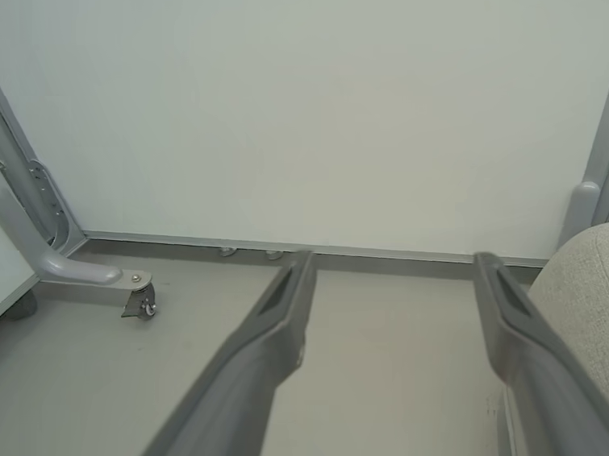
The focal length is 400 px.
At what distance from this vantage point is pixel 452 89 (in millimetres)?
512

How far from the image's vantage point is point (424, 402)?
1.702 ft

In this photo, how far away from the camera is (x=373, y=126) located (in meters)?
0.57

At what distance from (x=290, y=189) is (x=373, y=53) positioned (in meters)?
0.26

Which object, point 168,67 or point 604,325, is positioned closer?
point 604,325

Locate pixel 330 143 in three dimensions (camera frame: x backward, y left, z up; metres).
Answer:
(-0.610, -0.041, 0.130)

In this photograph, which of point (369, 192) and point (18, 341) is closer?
point (369, 192)

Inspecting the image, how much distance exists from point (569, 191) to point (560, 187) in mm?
15

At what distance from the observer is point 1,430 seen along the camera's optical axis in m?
0.60

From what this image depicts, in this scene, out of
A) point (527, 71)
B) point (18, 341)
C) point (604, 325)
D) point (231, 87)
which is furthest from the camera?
point (18, 341)

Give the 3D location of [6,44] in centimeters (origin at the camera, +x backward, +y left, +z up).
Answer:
(-66.5, 44.4, 27.6)

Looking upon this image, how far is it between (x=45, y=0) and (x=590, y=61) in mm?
742

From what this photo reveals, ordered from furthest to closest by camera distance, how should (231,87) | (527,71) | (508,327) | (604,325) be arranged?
1. (231,87)
2. (527,71)
3. (604,325)
4. (508,327)

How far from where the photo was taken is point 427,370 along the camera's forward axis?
558 millimetres

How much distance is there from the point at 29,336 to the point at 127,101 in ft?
1.43

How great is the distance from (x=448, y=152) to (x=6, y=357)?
0.78 metres

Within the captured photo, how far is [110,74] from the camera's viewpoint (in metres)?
0.65

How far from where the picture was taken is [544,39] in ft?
1.46

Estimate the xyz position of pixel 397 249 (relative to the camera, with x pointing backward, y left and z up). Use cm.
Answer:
(-68.3, -16.3, -3.8)

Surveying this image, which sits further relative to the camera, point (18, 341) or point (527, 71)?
point (18, 341)

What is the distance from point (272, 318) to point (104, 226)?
33.07 inches

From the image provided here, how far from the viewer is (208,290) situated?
79.1cm

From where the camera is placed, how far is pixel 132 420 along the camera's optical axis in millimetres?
586
